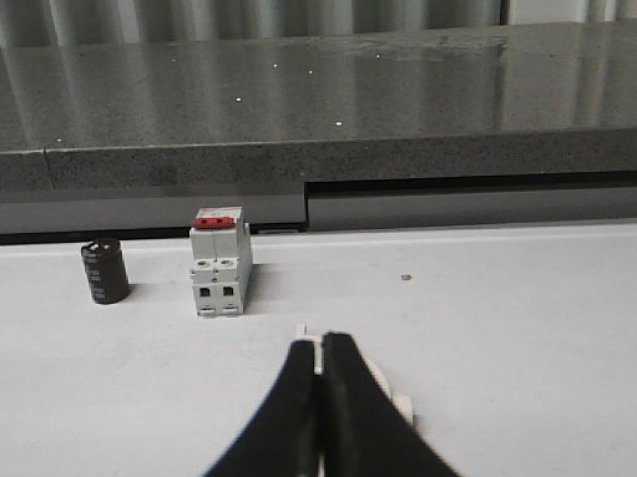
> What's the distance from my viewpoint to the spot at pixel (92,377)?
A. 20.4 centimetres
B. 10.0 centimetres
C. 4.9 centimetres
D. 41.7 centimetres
D.
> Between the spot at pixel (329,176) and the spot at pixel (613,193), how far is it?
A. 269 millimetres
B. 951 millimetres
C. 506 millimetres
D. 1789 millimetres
A.
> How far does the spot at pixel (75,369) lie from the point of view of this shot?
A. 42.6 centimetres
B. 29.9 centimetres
A.
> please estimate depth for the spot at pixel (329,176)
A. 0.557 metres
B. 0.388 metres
A.
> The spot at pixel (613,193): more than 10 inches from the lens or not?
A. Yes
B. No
A.
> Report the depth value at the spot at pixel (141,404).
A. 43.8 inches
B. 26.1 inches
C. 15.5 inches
C.
